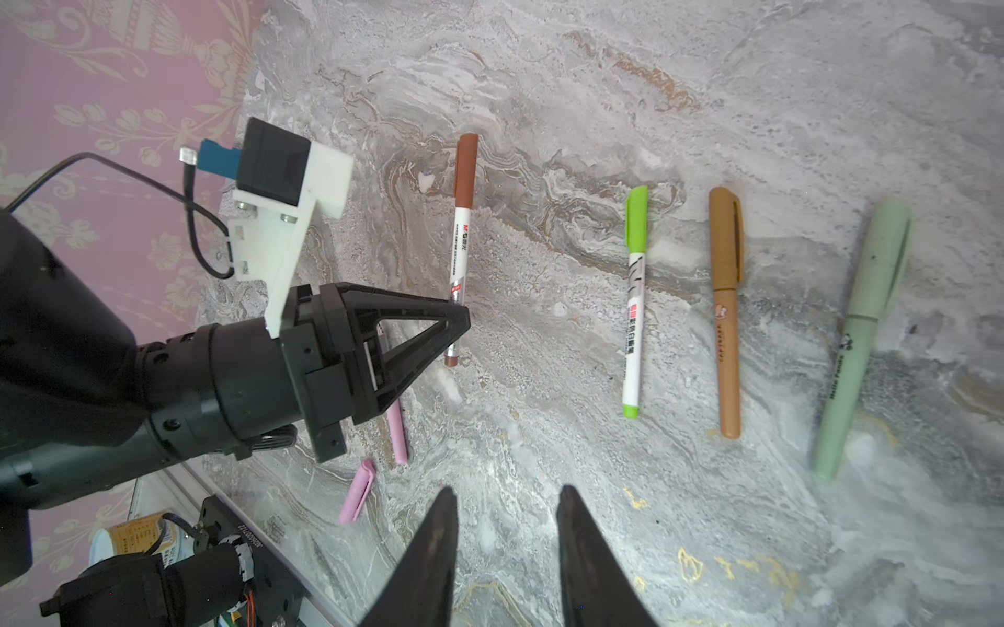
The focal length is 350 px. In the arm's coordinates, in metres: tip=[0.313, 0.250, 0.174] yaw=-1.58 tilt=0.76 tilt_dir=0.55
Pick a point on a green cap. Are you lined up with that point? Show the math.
Green cap: pixel (636, 227)
Going straight down, the gripper lands at: (612, 425)
Error right in the image ~ 0.023 m
Error up in the image ~ 0.121 m
Image right, in the arm's axes = (cos(yaw), sin(yaw)) = (cos(-1.58), sin(-1.58)) = (-0.009, -1.000)
Image up, in the arm's axes = (-sin(yaw), cos(yaw)) = (1.000, -0.009)
Move = error right * image right + error up * image up = 0.023 * (-0.009, -1.000) + 0.121 * (1.000, -0.009) = (0.121, -0.024) m
New position = tip + move = (0.313, 0.250) + (0.121, -0.024) = (0.434, 0.226) m
Distance to move = sqrt(0.121**2 + (-0.024)**2) = 0.123 m
Lined up (within 0.02 m)? 0.123 >= 0.02, so no
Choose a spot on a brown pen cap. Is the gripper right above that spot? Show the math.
Brown pen cap: pixel (468, 140)
Going straight down, the gripper lands at: (612, 425)
Error right in the image ~ -0.066 m
Error up in the image ~ 0.166 m
Image right, in the arm's axes = (cos(yaw), sin(yaw)) = (cos(-1.58), sin(-1.58)) = (-0.009, -1.000)
Image up, in the arm's axes = (-sin(yaw), cos(yaw)) = (1.000, -0.009)
Move = error right * image right + error up * image up = -0.066 * (-0.009, -1.000) + 0.166 * (1.000, -0.009) = (0.167, 0.065) m
New position = tip + move = (0.313, 0.250) + (0.167, 0.065) = (0.480, 0.315) m
Distance to move = sqrt(0.167**2 + 0.065**2) = 0.179 m
Lined up (within 0.02 m)? 0.179 >= 0.02, so no
